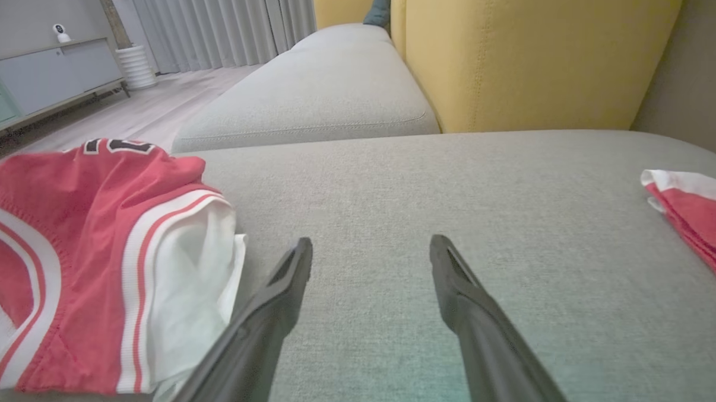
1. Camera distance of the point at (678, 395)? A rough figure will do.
4 inches
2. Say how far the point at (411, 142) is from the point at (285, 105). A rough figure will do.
14 inches
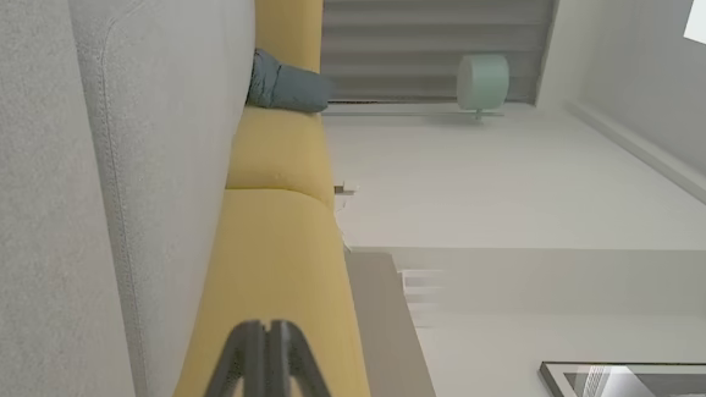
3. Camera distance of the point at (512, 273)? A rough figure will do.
88 inches
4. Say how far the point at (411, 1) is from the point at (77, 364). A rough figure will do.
144 inches
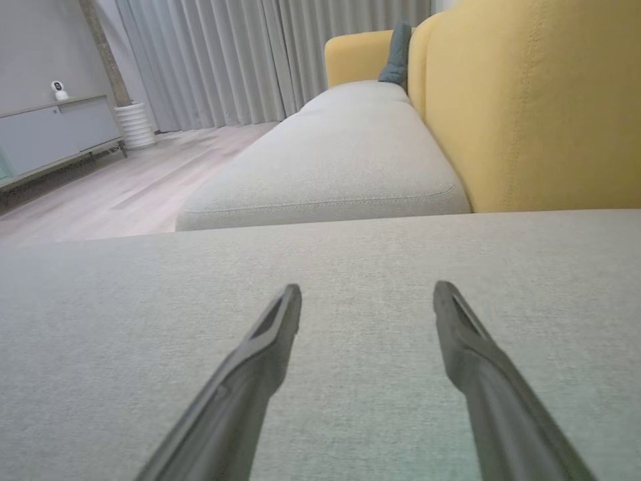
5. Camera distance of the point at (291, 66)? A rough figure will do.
136 inches
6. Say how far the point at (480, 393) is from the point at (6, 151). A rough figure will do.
111 inches
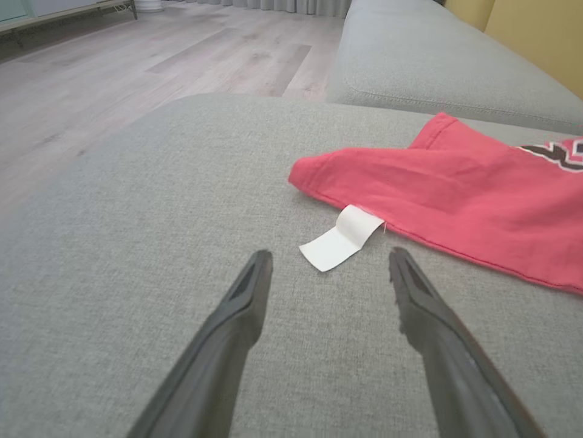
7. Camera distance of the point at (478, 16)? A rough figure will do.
52 inches
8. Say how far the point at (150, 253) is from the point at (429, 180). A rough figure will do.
8 inches
